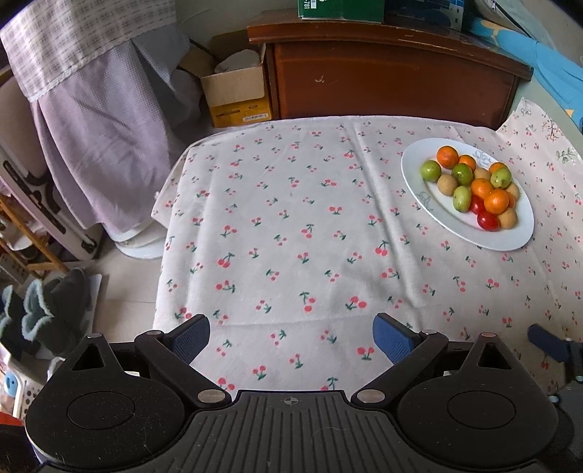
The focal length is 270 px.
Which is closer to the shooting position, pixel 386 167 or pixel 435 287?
pixel 435 287

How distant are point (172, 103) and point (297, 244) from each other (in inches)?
15.92

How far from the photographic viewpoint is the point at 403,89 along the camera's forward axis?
0.353 metres

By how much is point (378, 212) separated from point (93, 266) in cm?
80.9

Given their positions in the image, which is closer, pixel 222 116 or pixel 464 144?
pixel 464 144

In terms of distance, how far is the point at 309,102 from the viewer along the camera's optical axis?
0.380 m

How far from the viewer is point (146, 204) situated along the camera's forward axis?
1.747ft

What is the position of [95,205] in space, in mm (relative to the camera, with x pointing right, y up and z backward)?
(-415, 97, -458)

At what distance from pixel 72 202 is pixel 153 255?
267 mm

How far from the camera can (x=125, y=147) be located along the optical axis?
0.434 meters

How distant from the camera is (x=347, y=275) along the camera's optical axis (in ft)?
0.799

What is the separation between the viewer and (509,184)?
268 mm

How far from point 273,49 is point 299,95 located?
87mm

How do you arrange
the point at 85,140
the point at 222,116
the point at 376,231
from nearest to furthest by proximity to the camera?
the point at 376,231 → the point at 85,140 → the point at 222,116

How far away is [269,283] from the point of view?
0.245m

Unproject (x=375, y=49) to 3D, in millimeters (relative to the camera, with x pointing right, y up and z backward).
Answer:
(120, 291, -298)

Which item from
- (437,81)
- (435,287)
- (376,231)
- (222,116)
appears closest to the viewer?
(435,287)

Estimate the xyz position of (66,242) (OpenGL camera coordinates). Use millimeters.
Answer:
(-631, 24, -567)

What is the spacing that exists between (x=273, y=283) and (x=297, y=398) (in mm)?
186

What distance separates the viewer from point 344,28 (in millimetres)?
264

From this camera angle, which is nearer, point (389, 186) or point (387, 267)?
point (387, 267)

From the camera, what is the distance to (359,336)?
0.696ft

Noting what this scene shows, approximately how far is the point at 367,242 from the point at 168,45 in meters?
0.517
